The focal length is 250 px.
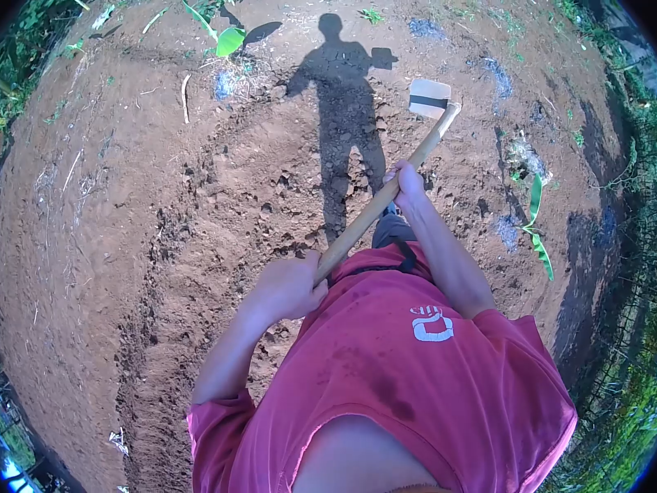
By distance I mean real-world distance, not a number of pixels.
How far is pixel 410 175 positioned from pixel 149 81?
184.6cm

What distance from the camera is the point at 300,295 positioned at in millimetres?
342

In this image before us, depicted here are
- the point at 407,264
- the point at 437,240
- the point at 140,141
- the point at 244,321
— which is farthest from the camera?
the point at 140,141

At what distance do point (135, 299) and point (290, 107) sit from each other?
168.6cm

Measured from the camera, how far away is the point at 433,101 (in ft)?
2.651

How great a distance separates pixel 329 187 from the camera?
137.1 centimetres

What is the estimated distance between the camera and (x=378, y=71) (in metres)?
1.387

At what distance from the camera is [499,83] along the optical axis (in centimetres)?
123.9

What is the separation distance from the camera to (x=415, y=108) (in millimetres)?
874

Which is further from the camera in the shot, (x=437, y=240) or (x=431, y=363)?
(x=437, y=240)

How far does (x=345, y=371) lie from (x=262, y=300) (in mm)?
153

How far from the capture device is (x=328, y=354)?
0.253m

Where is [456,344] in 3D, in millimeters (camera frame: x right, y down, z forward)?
(127, 96, 213)

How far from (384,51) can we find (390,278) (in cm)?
167.4

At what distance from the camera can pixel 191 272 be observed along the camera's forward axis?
52.37 inches

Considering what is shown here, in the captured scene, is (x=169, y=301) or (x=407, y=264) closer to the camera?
(x=407, y=264)

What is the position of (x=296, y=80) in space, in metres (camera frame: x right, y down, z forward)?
(-0.181, -0.980, 1.253)

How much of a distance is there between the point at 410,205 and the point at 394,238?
0.603ft

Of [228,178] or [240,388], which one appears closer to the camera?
[240,388]

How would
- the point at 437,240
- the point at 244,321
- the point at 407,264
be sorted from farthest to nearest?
the point at 407,264 > the point at 437,240 > the point at 244,321

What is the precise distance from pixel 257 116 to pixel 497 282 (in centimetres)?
186.7

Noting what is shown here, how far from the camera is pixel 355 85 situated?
1384 mm

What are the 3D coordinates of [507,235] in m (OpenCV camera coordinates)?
(1.223, -0.080, 1.411)
